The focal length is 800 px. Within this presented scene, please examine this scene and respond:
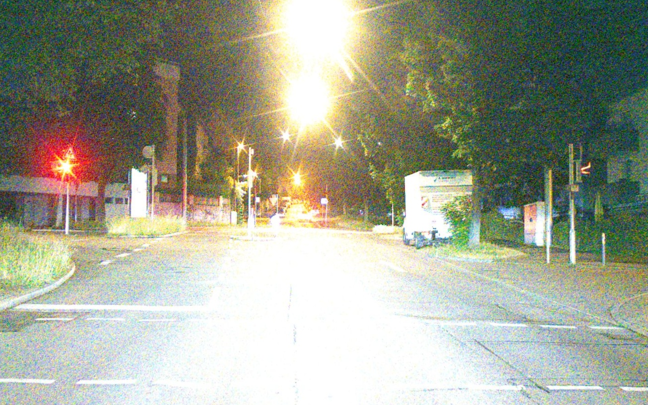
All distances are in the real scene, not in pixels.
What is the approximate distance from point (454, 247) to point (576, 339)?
1881 cm

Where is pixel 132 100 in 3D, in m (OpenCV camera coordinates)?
(-11.94, -6.08, 49.54)

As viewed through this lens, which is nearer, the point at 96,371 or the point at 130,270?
the point at 96,371

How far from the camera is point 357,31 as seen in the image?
1710 inches

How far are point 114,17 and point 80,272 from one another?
5914 millimetres

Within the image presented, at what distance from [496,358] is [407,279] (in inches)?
378

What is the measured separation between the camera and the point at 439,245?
1180 inches

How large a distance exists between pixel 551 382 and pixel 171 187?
66.8m

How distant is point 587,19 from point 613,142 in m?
20.9

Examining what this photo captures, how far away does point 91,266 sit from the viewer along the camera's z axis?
20.0m

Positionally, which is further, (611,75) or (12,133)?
(12,133)

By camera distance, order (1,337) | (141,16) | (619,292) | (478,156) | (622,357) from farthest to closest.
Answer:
(478,156)
(141,16)
(619,292)
(1,337)
(622,357)

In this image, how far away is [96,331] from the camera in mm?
9950

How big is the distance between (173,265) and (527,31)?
41.4 feet

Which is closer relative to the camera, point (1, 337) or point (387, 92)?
point (1, 337)

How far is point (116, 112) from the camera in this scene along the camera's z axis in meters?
47.9

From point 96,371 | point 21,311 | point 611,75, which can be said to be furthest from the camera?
point 611,75

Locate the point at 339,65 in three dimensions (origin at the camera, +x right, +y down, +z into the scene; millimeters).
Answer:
(892, -7382, 45207)

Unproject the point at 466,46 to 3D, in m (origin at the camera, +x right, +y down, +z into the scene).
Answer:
(4.56, -4.78, 25.52)

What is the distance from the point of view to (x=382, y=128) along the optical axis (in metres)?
43.0

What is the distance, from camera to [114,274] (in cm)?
1827

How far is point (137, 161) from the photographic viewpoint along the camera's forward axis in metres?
49.8

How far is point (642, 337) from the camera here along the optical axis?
10487 millimetres
